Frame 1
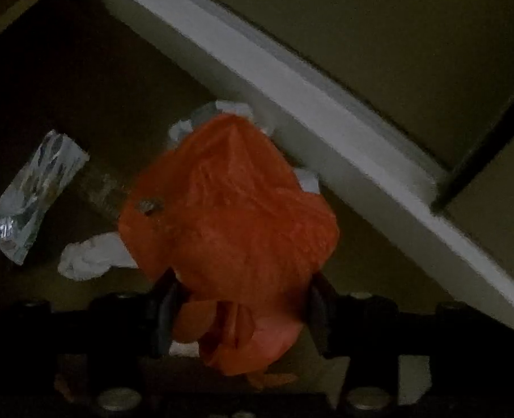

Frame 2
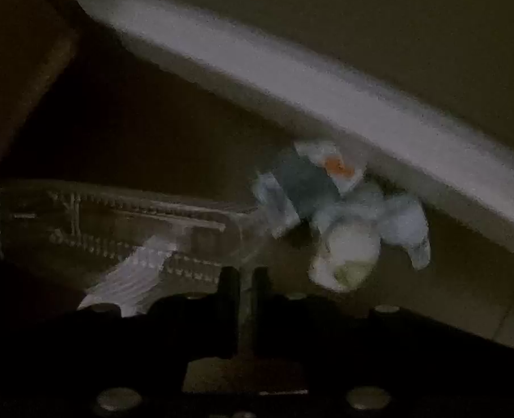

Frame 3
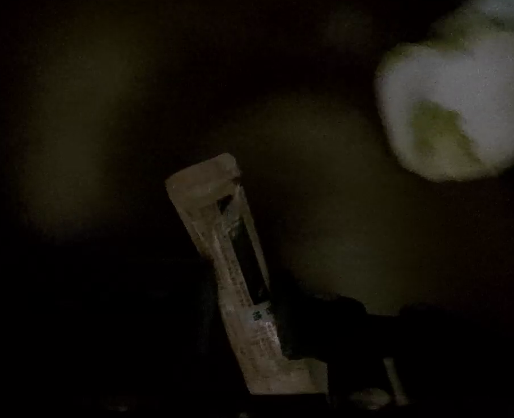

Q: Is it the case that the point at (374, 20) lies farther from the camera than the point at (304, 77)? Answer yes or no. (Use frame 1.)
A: No
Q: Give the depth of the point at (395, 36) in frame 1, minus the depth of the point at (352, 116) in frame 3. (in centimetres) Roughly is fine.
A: 9 cm
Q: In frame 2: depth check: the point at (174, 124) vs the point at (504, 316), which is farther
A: The point at (174, 124)
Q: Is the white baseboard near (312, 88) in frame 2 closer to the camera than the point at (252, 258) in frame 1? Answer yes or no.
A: No
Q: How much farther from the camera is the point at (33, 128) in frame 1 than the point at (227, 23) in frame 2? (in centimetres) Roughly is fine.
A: 10 cm
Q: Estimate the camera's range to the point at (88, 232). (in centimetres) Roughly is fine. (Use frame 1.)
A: Around 47 cm
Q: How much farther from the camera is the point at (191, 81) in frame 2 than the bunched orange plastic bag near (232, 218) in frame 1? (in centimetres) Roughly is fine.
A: 39 cm
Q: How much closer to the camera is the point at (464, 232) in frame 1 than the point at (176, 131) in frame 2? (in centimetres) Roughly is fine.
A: 17 cm
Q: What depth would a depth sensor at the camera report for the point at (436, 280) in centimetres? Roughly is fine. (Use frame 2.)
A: Around 43 cm
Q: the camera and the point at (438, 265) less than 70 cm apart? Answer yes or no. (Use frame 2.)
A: Yes
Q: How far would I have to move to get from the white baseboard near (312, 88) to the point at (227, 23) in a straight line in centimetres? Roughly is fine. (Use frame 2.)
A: Around 11 cm
